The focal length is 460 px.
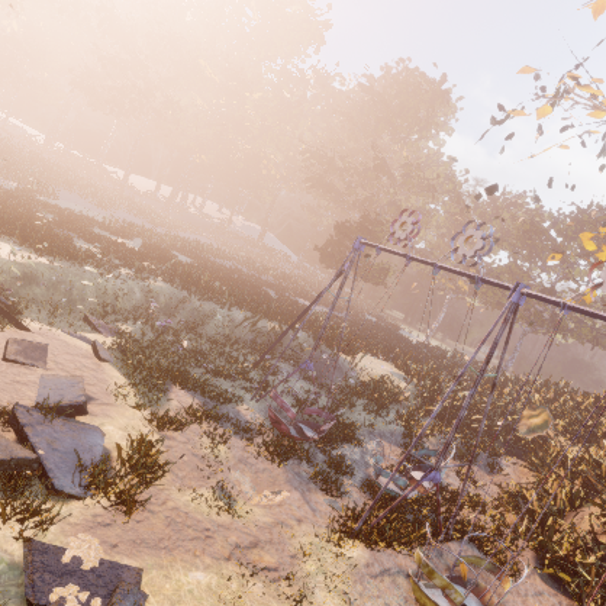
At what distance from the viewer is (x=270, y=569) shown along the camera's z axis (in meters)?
7.95

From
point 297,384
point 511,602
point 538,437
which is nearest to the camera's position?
point 511,602

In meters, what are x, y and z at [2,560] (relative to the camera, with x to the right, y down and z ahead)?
(-3.93, 3.34, 5.89)

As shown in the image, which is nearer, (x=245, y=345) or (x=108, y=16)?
(x=245, y=345)

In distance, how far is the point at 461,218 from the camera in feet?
188

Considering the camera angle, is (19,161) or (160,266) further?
(19,161)

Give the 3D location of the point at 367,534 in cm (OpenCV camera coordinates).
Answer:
(136, 496, 1022)

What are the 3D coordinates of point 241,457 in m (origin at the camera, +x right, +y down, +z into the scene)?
(-1.57, 3.84, 11.61)

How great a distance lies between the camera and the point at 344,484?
1267cm

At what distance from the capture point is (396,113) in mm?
51842

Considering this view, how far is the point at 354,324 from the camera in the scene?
3551cm

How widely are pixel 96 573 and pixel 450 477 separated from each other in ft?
43.0

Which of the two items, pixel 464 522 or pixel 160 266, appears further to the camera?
pixel 160 266

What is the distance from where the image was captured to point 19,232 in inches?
721

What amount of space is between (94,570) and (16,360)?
6.54m

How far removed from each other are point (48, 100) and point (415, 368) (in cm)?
5893

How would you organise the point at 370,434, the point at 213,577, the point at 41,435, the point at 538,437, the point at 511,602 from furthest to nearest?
the point at 538,437
the point at 370,434
the point at 511,602
the point at 41,435
the point at 213,577

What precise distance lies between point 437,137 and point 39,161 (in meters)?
43.7

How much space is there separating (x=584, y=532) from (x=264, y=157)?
2845 inches

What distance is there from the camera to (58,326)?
14194 millimetres

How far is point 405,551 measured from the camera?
33.9 ft

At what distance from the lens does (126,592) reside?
611 cm

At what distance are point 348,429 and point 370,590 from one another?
704cm
